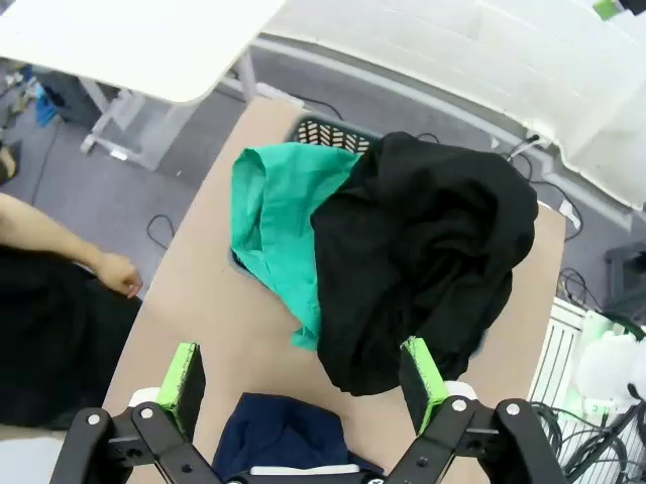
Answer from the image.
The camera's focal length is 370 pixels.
[request] What distance separates the point at 374,36 from the camera? In cm, please. No need to be exact. Just the number.
[reply] 150
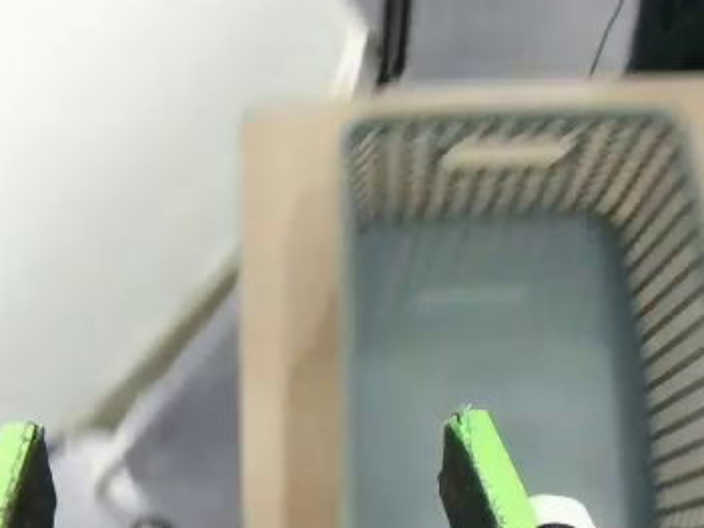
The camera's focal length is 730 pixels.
[request] What distance separates the point at 323,480 from the camera? In cm, please. No need to be exact. Just the number.
[reply] 47
